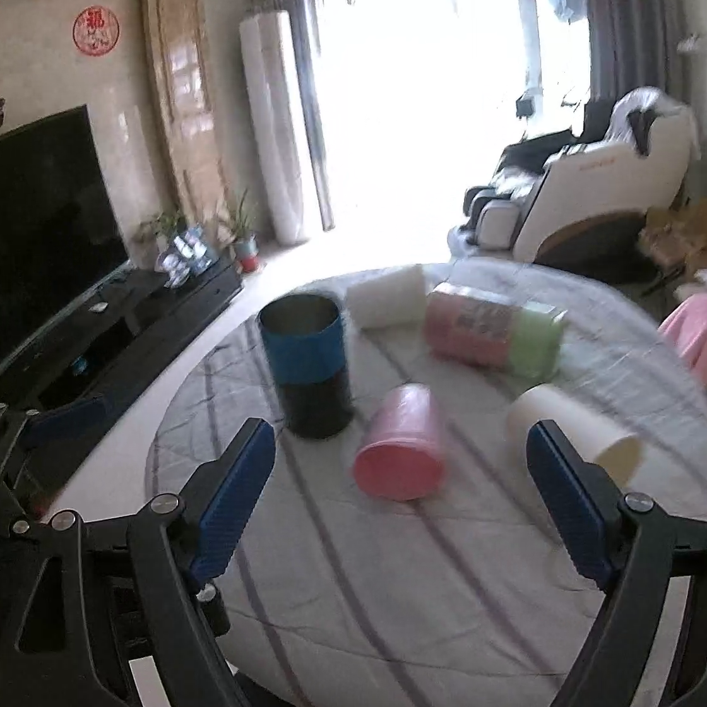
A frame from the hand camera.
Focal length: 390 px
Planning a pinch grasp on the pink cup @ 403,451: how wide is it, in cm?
~5 centimetres.
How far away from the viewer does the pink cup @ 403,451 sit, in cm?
~23 centimetres.
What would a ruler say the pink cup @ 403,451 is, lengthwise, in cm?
~8 centimetres.
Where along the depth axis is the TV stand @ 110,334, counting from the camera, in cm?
~134 centimetres.
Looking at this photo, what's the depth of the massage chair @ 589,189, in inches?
~58 inches.
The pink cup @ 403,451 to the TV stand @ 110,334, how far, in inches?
~66 inches.
